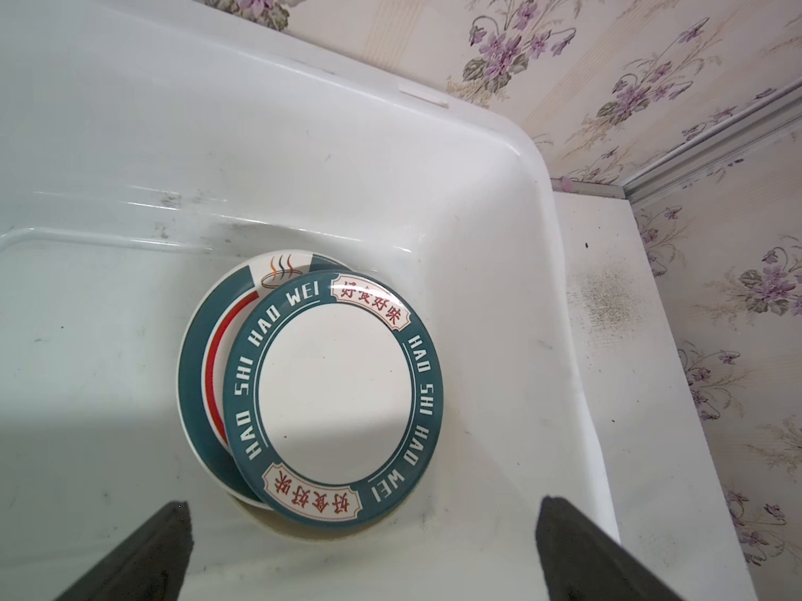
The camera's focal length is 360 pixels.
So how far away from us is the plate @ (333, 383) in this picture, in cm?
29.6 centimetres, roughly.
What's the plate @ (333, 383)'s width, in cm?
I'd put it at 17.8 centimetres.
